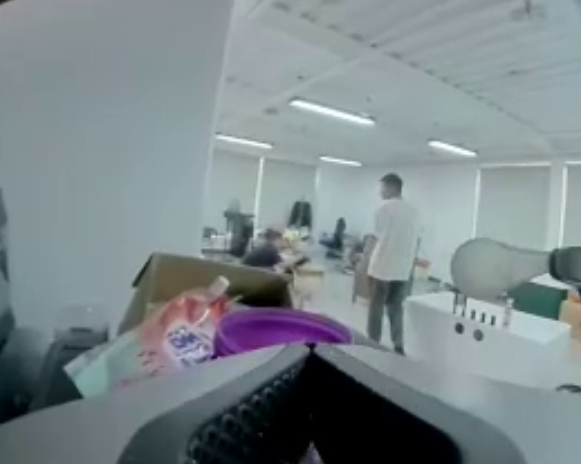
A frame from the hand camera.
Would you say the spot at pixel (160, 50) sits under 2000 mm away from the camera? yes
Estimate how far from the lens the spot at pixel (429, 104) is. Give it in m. 3.662
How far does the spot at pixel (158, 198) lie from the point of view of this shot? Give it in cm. 150.6
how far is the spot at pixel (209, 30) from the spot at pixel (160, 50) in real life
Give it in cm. 28.0
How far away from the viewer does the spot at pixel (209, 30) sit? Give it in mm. 1470
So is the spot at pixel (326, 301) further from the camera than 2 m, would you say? yes
